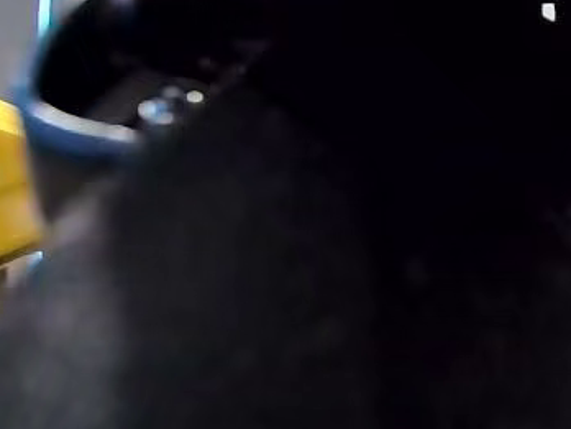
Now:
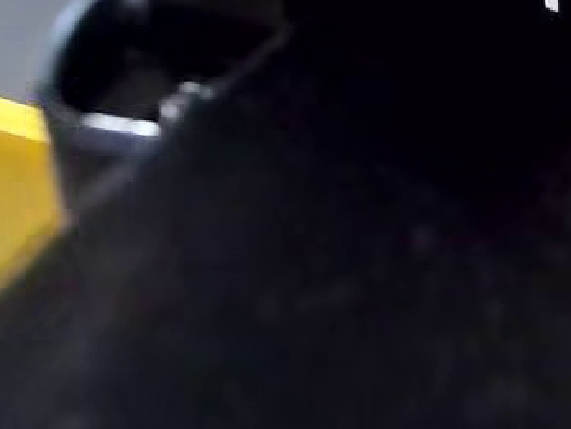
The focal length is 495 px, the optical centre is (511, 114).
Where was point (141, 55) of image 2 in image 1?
on the gripper
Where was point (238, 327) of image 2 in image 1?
on the gripper
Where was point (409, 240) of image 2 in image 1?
moved
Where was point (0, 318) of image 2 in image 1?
on the gripper
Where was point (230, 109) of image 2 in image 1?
on the gripper
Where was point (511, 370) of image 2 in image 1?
on the gripper
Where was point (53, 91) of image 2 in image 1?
on the gripper
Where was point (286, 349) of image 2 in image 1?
on the gripper
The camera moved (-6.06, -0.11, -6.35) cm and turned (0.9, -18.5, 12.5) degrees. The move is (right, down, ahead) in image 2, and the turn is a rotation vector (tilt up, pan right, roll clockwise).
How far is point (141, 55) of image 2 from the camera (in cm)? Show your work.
Same point in image 1: it moves with the camera, so can't triangulate
Estimated depth ≈ 6.9 cm
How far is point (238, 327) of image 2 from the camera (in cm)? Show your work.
Same point in image 1: it moves with the camera, so can't triangulate
Estimated depth ≈ 4.0 cm
